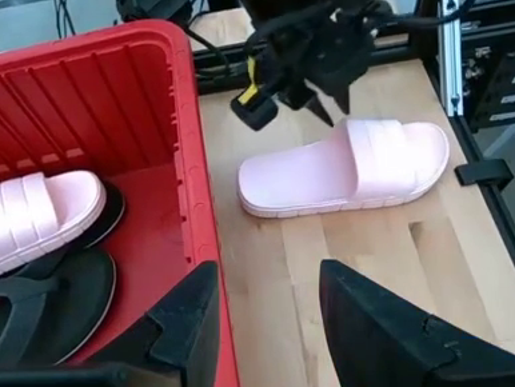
[request] Which way should a virtual pan shift the view, left or right, so that the black flip-flop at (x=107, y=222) drifts toward the centre?
[reply] left
[request] Measuring x from the photo's centre, increasing to the left, is the pink slide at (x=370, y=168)'s horizontal error positive or negative?
[reply] negative
[request] Does the pink slide sit sideways between the black flip-flop and the image's right edge?
[reply] yes
